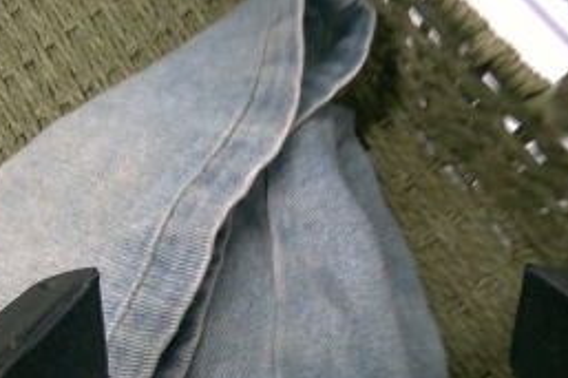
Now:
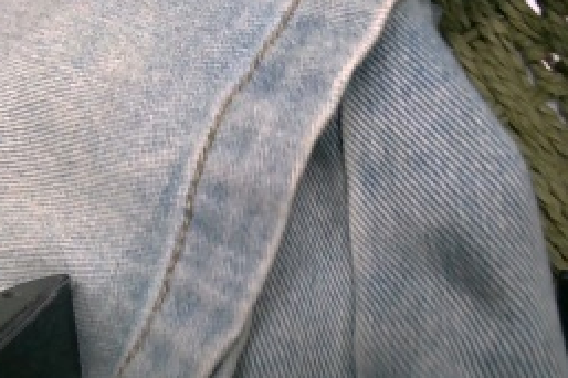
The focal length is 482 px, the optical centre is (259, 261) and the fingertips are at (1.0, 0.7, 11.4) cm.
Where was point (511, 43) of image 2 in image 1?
[412, 125]
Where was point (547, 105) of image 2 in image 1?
[442, 168]
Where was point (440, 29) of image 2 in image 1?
[353, 126]
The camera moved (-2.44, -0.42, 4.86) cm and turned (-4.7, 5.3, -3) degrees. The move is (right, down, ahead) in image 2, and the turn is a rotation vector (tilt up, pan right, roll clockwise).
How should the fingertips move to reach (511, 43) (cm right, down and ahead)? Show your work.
In image 1: (412, 125)
Lens distortion: small
Without the rotation = (412, 125) rotated by (4.7, -5.3, 3) degrees = (375, 92)
Disparity in x = 375 − 511 = -136 px
Pixels from centre = 375 − 259 = 116 px
Depth = (focal length × move right − pixels from centre × move ahead) ÷ disparity = (482 × (-2.44) − 116 × 4.86) ÷ (-136) = (-1176.08 − 563.76) ÷ (-136) = -1739.84 ÷ (-136) = 12.8 cm
Right of the camera ≈ 6.8 cm
Down from the camera ≈ -5.9 cm
From the fingertips = (right, down, depth) − fingertips = (6.8, -5.9, 12.8) − (1.0, 0.7, 11.4) = (5.8, -6.6, 1.4) cm
Between the fingers? no
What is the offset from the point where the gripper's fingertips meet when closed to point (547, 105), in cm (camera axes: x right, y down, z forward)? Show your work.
In image 1: (442, 168)
Lens distortion: small
Without the rotation = (442, 168) rotated by (4.7, -5.3, 3) degrees = (401, 138)
Disparity in x = 401 − 547 = -146 px
Pixels from centre = 401 − 259 = 142 px
Depth = (focal length × move right − pixels from centre × move ahead) ÷ disparity = (482 × (-2.44) − 142 × 4.86) ÷ (-146) = (-1176.08 − 690.12) ÷ (-146) = -1866.2 ÷ (-146) = 12.8 cm
Right of the camera = (x − centre x) × depth ÷ focal length = (547 − 259) × 12.8 ÷ 482 = 7.6 cm
Down from the camera = (y − centre y) × depth ÷ focal length = (105 − 261) × 12.8 ÷ 482 = -4.1 cm
From the fingertips = (right, down, depth) − fingertips = (7.6, -4.1, 12.8) − (1.0, 0.7, 11.4) = (6.6, -4.8, 1.4) cm
Between the fingers? no
